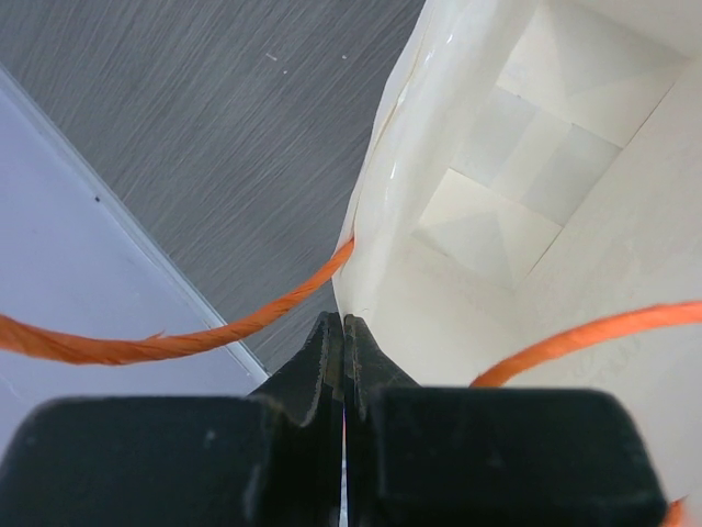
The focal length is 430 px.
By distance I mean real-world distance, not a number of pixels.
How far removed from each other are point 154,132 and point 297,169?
0.16 metres

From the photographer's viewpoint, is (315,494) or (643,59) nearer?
(315,494)

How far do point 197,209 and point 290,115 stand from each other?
146 millimetres

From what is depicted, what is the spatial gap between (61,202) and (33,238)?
69 mm

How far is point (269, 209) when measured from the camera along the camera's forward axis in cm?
42.7

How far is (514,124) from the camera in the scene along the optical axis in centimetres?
33.1

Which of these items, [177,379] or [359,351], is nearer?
[359,351]

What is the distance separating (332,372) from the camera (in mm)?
92

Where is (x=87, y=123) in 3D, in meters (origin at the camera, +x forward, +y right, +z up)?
(0.461, -0.286, 0.154)

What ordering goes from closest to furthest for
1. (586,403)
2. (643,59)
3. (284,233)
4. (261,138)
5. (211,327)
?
1. (586,403)
2. (643,59)
3. (261,138)
4. (284,233)
5. (211,327)

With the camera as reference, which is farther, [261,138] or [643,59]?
[261,138]

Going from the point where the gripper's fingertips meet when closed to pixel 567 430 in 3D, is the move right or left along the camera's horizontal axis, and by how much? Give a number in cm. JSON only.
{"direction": "right", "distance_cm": 2.0}

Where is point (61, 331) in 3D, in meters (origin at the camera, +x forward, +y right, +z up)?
(0.420, -0.285, -0.064)

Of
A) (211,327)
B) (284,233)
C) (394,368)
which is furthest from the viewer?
(211,327)

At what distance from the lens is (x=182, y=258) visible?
0.48 metres

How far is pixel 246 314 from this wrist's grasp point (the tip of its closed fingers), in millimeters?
354

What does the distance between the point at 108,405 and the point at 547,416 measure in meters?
0.03

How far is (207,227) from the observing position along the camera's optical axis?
0.46m

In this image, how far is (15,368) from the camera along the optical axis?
37.5cm

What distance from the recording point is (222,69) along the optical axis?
0.39 meters

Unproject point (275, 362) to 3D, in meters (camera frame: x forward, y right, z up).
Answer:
(0.494, -0.087, -0.111)

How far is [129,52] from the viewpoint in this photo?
0.42m

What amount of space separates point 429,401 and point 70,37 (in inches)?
21.58

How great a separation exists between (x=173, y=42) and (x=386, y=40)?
0.20 meters

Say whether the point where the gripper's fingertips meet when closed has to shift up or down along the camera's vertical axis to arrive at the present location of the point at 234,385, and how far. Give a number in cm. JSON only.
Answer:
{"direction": "down", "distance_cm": 12.7}

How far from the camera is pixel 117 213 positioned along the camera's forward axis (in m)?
0.52

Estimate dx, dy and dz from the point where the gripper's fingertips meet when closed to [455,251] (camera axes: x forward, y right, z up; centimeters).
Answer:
(23.1, 9.5, 3.1)
